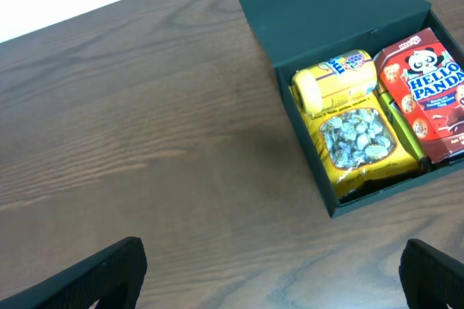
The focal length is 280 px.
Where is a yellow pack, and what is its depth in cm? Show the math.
Pixel: (364, 155)
Edges: (345, 105), (376, 178)
Apparent size = √((376 - 345)² + (178 - 105)²) = 79 px
Real size ≈ 9.9 cm
Depth = focal length × real size / apparent size = 280 × 9.9 / 79 = 35.1 cm
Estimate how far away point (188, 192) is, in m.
0.38
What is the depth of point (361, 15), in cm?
35.4
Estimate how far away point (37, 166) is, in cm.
43.5
